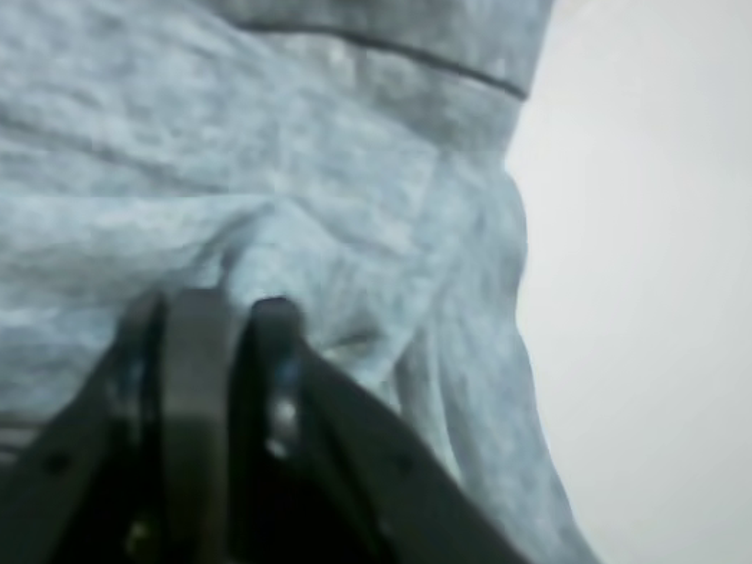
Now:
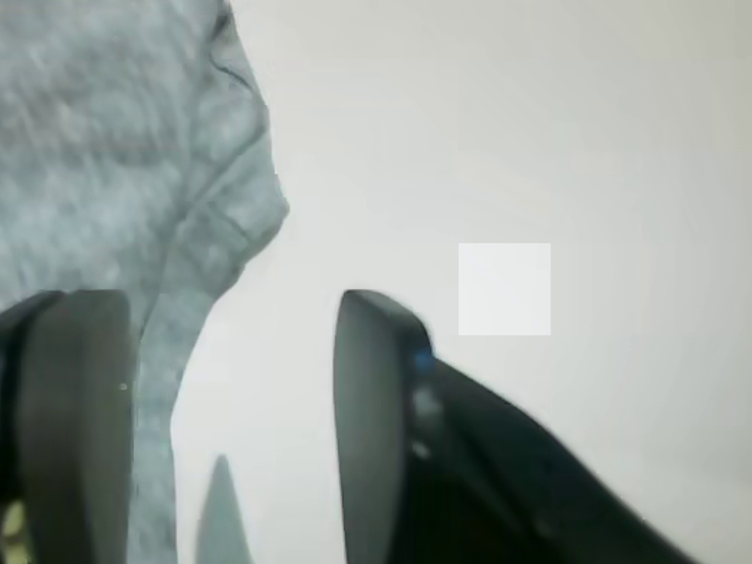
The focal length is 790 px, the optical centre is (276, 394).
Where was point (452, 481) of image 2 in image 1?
on the gripper
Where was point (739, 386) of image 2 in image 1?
out of view
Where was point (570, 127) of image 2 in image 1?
out of view
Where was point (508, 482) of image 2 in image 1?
on the gripper
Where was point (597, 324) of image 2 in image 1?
out of view
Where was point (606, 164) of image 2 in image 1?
out of view
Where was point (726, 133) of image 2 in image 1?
out of view
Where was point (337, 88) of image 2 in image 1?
out of view
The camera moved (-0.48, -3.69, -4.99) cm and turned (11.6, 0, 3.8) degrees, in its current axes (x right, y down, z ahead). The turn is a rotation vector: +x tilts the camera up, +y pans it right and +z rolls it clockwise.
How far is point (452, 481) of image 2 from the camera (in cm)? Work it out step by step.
In image 1: it moves with the camera, so can't triangulate
Depth ~ 7.7 cm
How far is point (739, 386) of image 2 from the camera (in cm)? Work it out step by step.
In image 1: out of view, so can't triangulate
Depth ~ 24.5 cm
